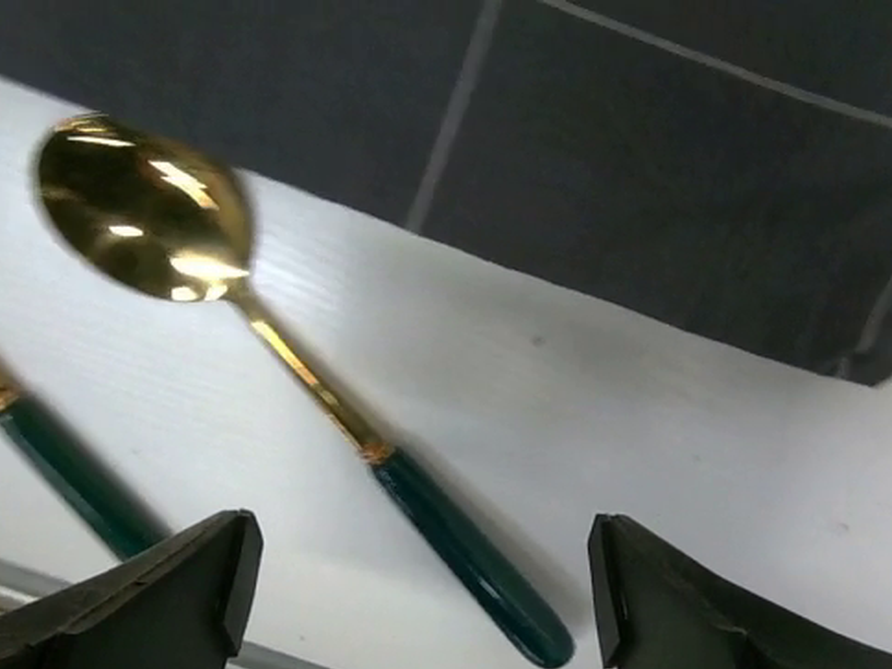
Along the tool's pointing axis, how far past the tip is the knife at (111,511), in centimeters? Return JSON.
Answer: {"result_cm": 3.4}
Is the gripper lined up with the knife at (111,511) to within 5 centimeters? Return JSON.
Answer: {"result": false}
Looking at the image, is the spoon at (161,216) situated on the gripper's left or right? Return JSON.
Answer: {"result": "left"}
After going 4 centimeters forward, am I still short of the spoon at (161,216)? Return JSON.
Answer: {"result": true}
